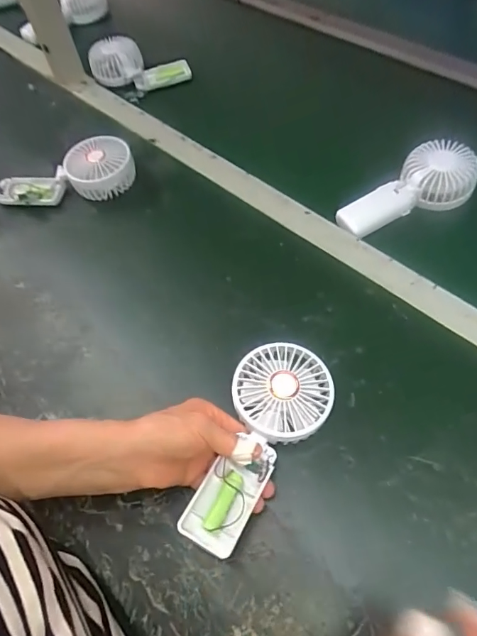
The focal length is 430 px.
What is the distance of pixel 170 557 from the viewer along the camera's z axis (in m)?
0.355

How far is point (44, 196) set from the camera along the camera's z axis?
59.2 centimetres

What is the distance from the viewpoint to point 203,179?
604 mm

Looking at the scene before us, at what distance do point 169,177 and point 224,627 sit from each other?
0.533 metres

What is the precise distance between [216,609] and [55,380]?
0.269 meters

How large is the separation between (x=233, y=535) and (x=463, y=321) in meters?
0.308

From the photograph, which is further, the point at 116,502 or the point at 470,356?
the point at 470,356

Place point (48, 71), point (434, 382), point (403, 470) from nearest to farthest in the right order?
point (403, 470), point (434, 382), point (48, 71)

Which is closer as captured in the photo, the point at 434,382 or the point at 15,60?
the point at 434,382

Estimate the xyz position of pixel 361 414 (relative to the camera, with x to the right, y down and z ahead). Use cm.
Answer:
(11.5, 9.0, 40.5)

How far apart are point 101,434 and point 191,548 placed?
12.2cm

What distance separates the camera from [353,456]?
0.385 metres

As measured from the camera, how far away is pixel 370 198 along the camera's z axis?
534 mm

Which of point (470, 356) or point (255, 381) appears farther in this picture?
point (470, 356)

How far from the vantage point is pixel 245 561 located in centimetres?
34.9

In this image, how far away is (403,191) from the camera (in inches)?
21.12

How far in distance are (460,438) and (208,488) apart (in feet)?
0.744

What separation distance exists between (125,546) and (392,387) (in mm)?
279

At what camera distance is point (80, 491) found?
1.120 feet

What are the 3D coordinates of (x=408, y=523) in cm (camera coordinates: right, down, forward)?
(13.9, 16.8, 35.4)

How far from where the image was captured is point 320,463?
1.258 ft

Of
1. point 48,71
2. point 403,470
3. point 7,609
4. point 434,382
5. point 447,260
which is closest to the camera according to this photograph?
point 7,609

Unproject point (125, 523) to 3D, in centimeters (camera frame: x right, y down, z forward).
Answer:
(-9.7, 17.7, 37.2)
